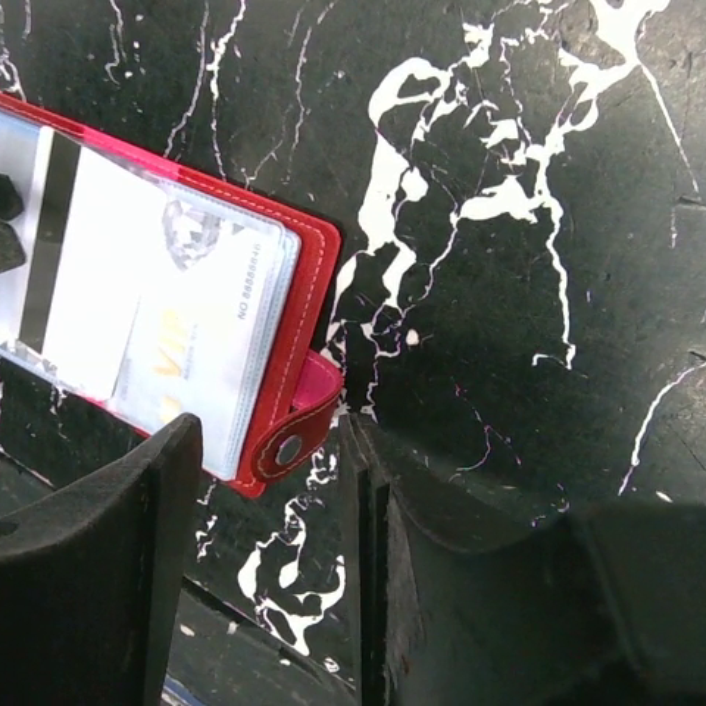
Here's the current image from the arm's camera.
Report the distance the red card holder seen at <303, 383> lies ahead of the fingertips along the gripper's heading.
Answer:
Roughly 3.0cm ahead of the tips.
